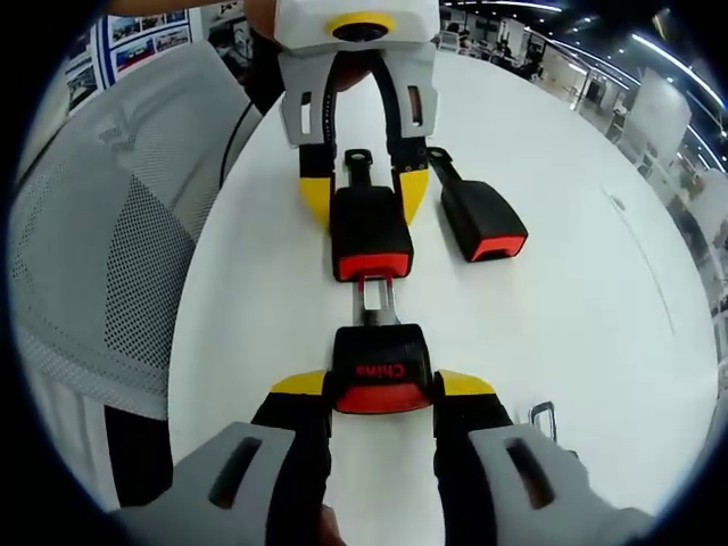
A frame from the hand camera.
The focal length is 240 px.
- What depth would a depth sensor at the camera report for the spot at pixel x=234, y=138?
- ~10.8 inches
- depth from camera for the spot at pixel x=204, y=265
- ~6.5 inches
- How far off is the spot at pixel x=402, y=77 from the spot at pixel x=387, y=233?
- ~4.0 inches
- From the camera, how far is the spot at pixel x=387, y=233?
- ~5.8 inches
